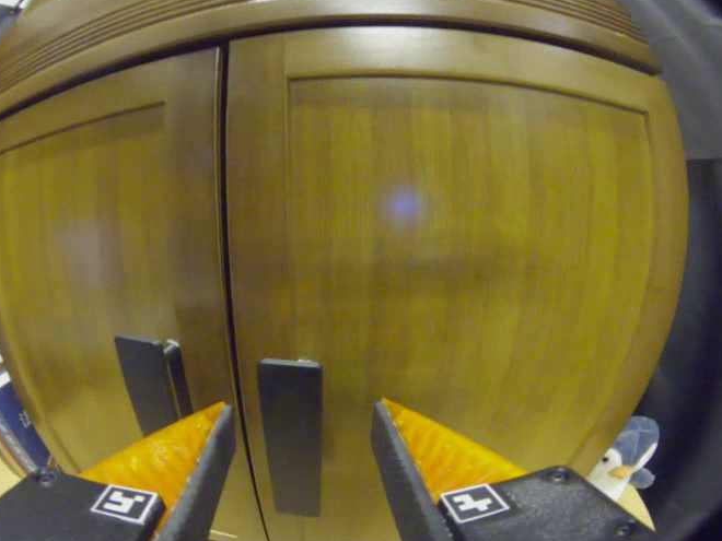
[INFO] the spot at pixel (96, 244) z-depth: 6.5 inches.
[INFO] the spot at pixel (249, 40) camera range: 5.5 inches.
[INFO] camera-to-spot at pixel (548, 345) distance: 6.9 inches.
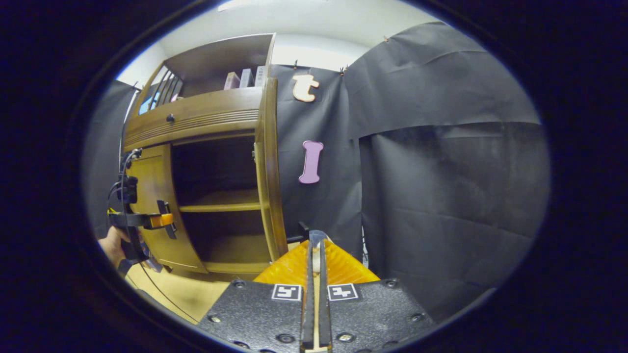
[INFO] the spot at pixel (424, 199) z-depth: 20.7 inches.
[INFO] the spot at pixel (406, 243) camera range: 22.9 inches.
[INFO] camera-to-spot at pixel (231, 233) distance: 28.4 inches.
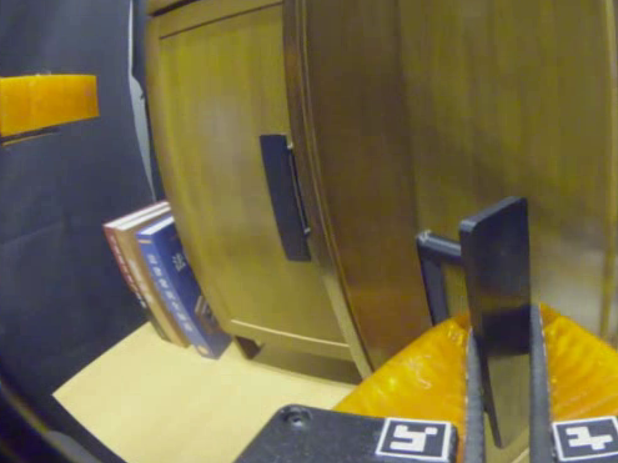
[INFO] the spot at pixel (316, 170) z-depth: 4.6 inches.
[INFO] the spot at pixel (498, 266) camera range: 4.2 inches.
[INFO] camera-to-spot at pixel (572, 394) distance: 2.9 inches.
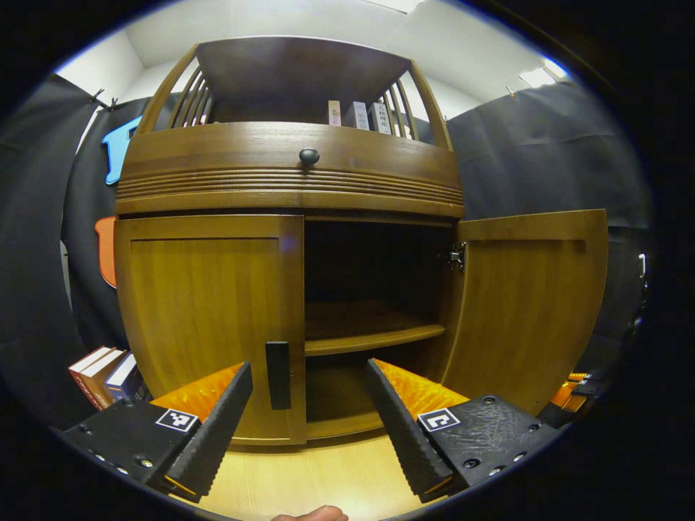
[INFO] the spot at pixel (270, 406) z-depth: 11.9 inches.
[INFO] the spot at pixel (363, 109) camera range: 20.4 inches.
[INFO] camera-to-spot at pixel (202, 375) distance: 10.1 inches.
